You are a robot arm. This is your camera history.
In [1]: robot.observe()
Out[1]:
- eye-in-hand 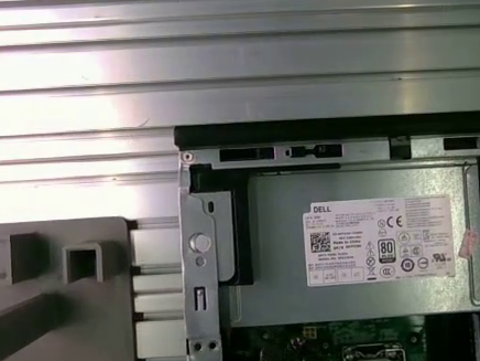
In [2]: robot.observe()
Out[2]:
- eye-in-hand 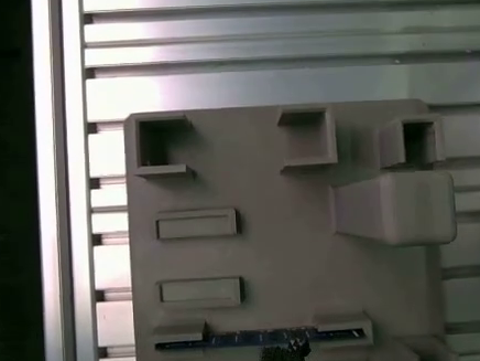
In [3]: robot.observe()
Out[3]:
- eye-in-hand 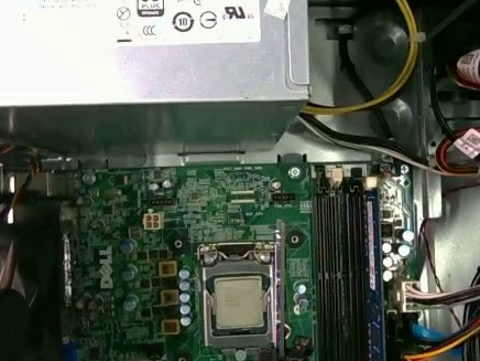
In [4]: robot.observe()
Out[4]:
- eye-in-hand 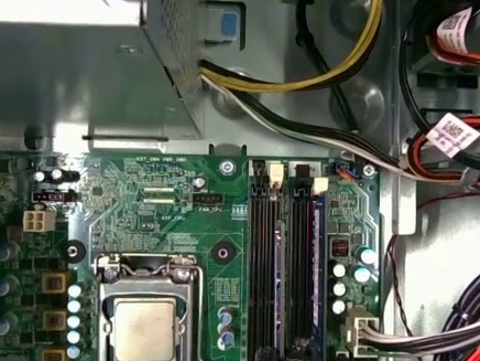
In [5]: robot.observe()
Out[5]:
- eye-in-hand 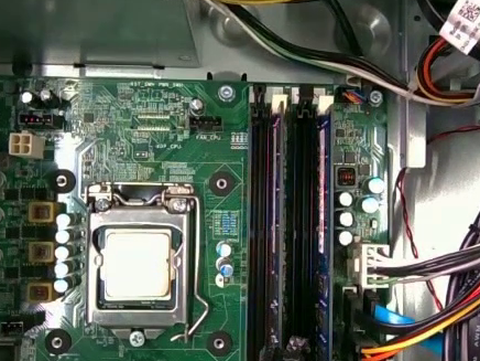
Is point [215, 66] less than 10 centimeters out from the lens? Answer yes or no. no
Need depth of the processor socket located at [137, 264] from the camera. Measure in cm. Estimated at 20.0 centimeters.
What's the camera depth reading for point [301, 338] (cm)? It's 19.7 centimeters away.
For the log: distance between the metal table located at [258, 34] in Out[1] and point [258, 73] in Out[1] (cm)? It's about 3.4 centimeters.
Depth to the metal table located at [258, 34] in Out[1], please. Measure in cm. Close to 38.7 centimeters.
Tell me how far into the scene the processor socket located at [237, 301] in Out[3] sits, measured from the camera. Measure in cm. 27.3 centimeters.
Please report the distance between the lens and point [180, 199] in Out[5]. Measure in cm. Roughly 20.6 centimeters from the viewpoint.
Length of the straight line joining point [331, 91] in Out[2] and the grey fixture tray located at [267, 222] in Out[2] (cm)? About 10.5 centimeters.
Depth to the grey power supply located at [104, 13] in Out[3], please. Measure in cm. 14.3 centimeters, roughly.
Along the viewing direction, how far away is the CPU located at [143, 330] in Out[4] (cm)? 21.2 centimeters, roughly.
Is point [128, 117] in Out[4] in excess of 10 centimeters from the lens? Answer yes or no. yes
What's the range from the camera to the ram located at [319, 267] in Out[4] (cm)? Looks like 20.4 centimeters.
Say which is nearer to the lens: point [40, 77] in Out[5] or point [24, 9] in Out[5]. point [24, 9] in Out[5]
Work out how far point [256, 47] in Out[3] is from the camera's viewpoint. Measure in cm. It's 14.4 centimeters away.
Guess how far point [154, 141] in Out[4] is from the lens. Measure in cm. The camera is 22.8 centimeters from point [154, 141] in Out[4].
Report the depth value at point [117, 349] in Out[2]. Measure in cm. Maybe 30.6 centimeters.
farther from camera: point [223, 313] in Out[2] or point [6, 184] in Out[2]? It would be point [6, 184] in Out[2].
